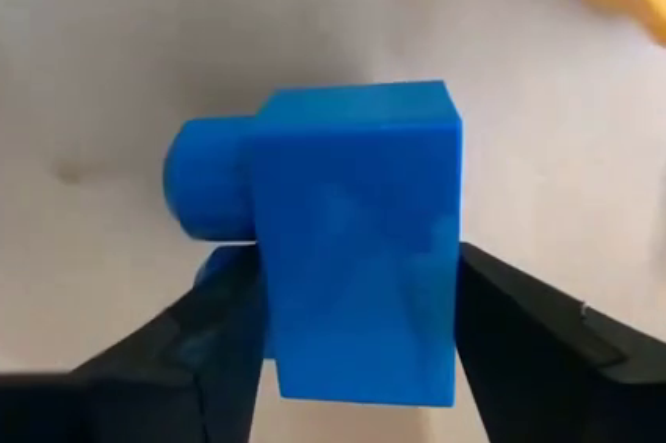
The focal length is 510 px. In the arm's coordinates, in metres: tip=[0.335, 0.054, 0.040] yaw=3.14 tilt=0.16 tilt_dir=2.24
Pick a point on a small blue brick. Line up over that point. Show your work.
Small blue brick: pixel (354, 235)
Where the gripper would land: (353, 276)
Offset right in the image ≈ -0.002 m
Offset up in the image ≈ 0.018 m
Image right, in the arm's axes = (cos(yaw), sin(yaw)) = (cos(3.14), sin(3.14)) = (-1.000, 0.002)
Image up, in the arm's axes = (-sin(yaw), cos(yaw)) = (-0.002, -1.000)
Move = offset right * image right + offset up * image up = -0.002 * (-1.000, 0.002) + 0.018 * (-0.002, -1.000) = (0.002, -0.018) m
Goal = tip + move = (0.335, 0.054) + (0.002, -0.018) = (0.337, 0.036) m
Distance to move = sqrt(0.002^2 + (-0.018)^2) = 0.018 m
Lined up to begin with (within 0.02 m)? 0.018 < 0.02, so yes
